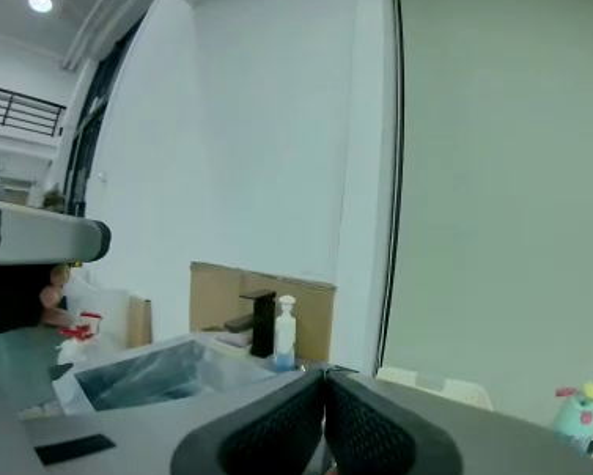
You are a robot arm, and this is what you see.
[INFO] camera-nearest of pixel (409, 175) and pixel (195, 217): Pixel (409, 175)
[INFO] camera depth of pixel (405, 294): 69.0 centimeters
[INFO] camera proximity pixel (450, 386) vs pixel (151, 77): Pixel (450, 386)
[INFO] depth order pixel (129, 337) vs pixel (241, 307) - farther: Pixel (129, 337)
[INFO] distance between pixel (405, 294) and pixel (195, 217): 83.8 centimeters
